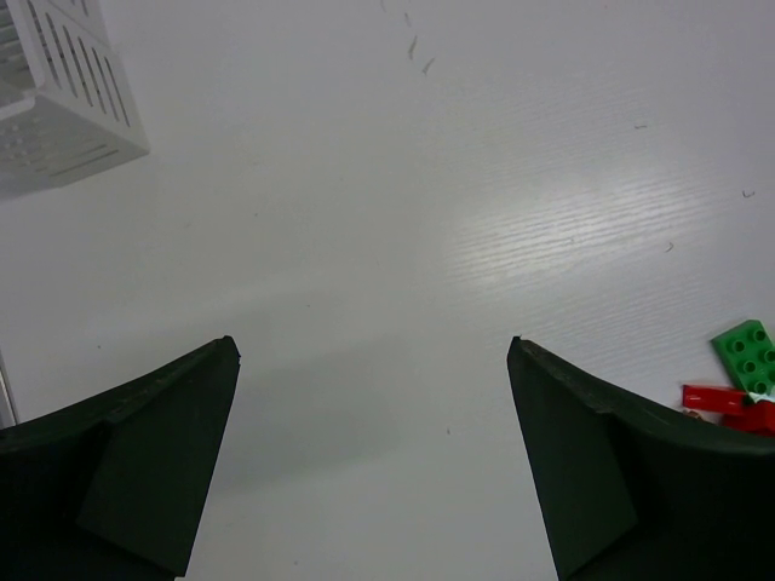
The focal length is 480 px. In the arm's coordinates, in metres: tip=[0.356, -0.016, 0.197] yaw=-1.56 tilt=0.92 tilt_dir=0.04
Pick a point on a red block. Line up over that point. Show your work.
Red block: pixel (722, 400)
Spot straight below the gripper: (393, 330)
Offset right in the picture ≈ 0.224 m
Offset up in the picture ≈ -0.050 m
Picture right, in the arm's axes = (cos(yaw), sin(yaw)) = (cos(-1.56), sin(-1.56)) = (0.011, -1.000)
Picture up, in the arm's axes = (-sin(yaw), cos(yaw)) = (1.000, 0.011)
Move = offset right × picture right + offset up × picture up = 0.224 × (0.011, -1.000) + (-0.050) × (1.000, 0.011) = (-0.048, -0.225) m
Goal = tip + move = (0.356, -0.016) + (-0.048, -0.225) = (0.308, -0.241) m
Distance to move = √((-0.048)² + (-0.225)²) = 0.230 m
Lined up already (within 0.02 m)? 0.230 ≥ 0.02, so no
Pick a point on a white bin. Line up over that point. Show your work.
White bin: pixel (70, 126)
Spot straight below the gripper: (393, 330)
Offset right in the picture ≈ -0.181 m
Offset up in the picture ≈ 0.121 m
Picture right, in the arm's axes = (cos(yaw), sin(yaw)) = (cos(-1.56), sin(-1.56)) = (0.011, -1.000)
Picture up, in the arm's axes = (-sin(yaw), cos(yaw)) = (1.000, 0.011)
Move = offset right × picture right + offset up × picture up = -0.181 × (0.011, -1.000) + 0.121 × (1.000, 0.011) = (0.119, 0.182) m
Goal = tip + move = (0.356, -0.016) + (0.119, 0.182) = (0.475, 0.166) m
Distance to move = √(0.119² + 0.182²) = 0.217 m
Lined up already (within 0.02 m)? 0.217 ≥ 0.02, so no
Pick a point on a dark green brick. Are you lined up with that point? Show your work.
Dark green brick: pixel (744, 347)
Spot straight below the gripper: (393, 330)
Offset right in the picture ≈ 0.239 m
Offset up in the picture ≈ -0.015 m
Picture right, in the arm's axes = (cos(yaw), sin(yaw)) = (cos(-1.56), sin(-1.56)) = (0.011, -1.000)
Picture up, in the arm's axes = (-sin(yaw), cos(yaw)) = (1.000, 0.011)
Move = offset right × picture right + offset up × picture up = 0.239 × (0.011, -1.000) + (-0.015) × (1.000, 0.011) = (-0.012, -0.239) m
Goal = tip + move = (0.356, -0.016) + (-0.012, -0.239) = (0.344, -0.255) m
Distance to move = √((-0.012)² + (-0.239)²) = 0.239 m
Lined up (within 0.02 m)? 0.239 ≥ 0.02, so no
